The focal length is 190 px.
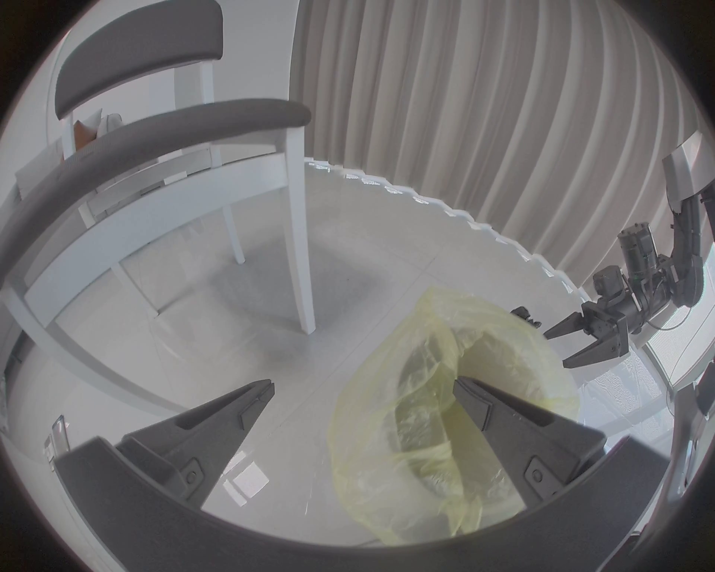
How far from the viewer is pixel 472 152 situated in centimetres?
85.6

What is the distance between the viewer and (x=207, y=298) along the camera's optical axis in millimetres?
488

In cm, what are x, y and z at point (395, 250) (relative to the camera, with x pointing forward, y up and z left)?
(75.2, 14.6, -15.2)

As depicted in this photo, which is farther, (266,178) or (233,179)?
(266,178)

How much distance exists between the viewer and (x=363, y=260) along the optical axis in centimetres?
68.3

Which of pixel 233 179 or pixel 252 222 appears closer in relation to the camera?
pixel 233 179

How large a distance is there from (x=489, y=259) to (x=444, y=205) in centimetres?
55.2

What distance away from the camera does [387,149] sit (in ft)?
3.95

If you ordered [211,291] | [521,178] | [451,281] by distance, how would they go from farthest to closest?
[521,178] → [451,281] → [211,291]

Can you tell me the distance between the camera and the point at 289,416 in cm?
32.8

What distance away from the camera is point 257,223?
0.79 metres

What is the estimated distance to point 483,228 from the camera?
1.05 m

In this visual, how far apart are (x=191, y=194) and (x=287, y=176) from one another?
10.9 cm

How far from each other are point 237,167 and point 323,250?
55.0 cm

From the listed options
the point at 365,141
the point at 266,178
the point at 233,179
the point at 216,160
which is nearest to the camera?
the point at 233,179

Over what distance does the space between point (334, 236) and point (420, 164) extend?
86.8 centimetres

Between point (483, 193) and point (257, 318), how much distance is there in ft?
4.24

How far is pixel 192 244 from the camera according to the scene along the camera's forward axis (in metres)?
0.65

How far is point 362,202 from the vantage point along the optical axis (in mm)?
1060

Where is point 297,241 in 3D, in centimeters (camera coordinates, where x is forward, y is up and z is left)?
(27.3, 6.8, 8.9)

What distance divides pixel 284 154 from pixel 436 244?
2.590ft

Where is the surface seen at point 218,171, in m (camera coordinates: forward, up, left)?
(0.138, 0.108, 0.130)

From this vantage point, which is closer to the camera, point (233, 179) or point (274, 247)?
point (233, 179)
